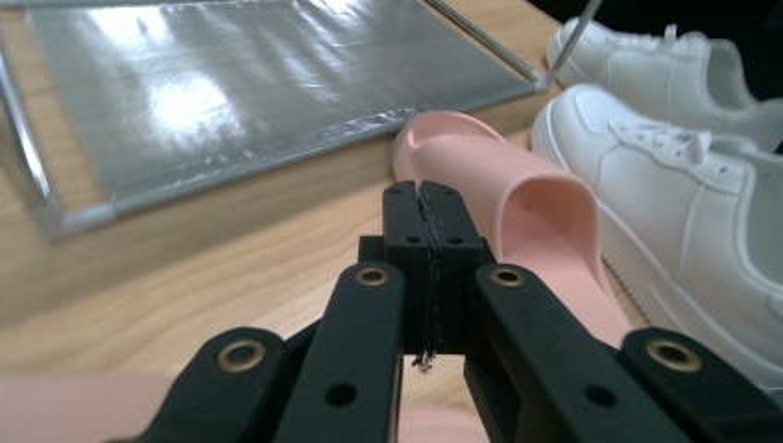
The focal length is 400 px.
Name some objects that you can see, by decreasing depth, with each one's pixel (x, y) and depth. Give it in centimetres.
- white sneaker: [691, 80]; 36.6 cm
- pink slide sandal: [534, 215]; 29.4 cm
- white sneaker: [689, 222]; 25.3 cm
- pink slide sandal: [87, 408]; 17.5 cm

